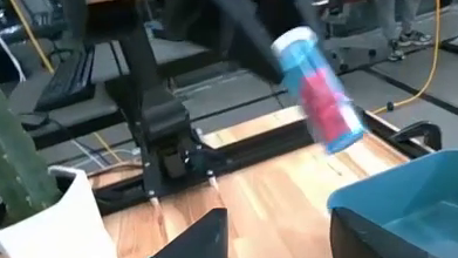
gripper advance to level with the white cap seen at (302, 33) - 12 centimeters
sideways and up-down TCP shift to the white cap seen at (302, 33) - right by 2 centimeters, then up by 5 centimeters
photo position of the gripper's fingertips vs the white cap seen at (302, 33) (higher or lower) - lower
